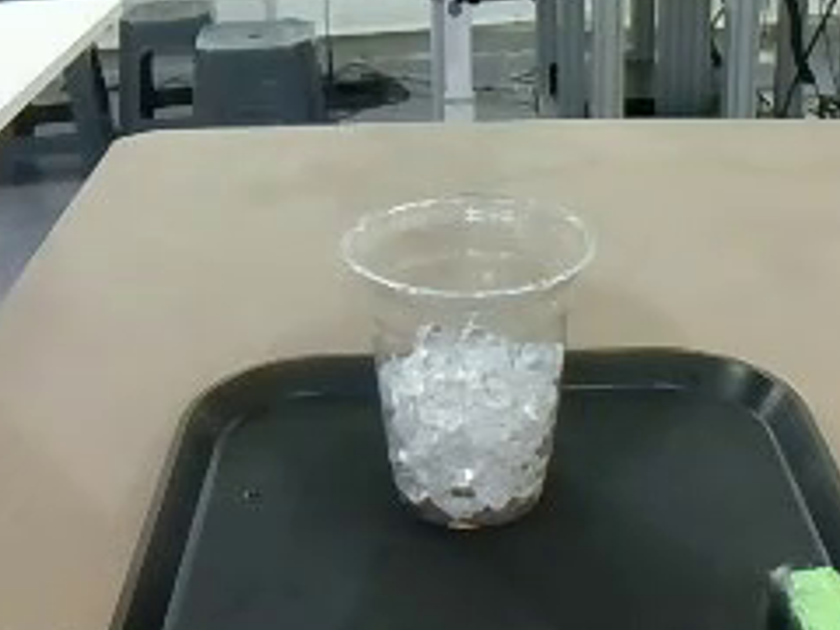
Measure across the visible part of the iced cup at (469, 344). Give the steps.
Real span ≈ 12.9 cm
Opposite edges: (469, 194), (469, 526)
Apparent span = 526 - 194 = 332 px
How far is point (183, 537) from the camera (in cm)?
47.2
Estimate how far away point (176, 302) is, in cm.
66.9
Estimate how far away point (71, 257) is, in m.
0.73
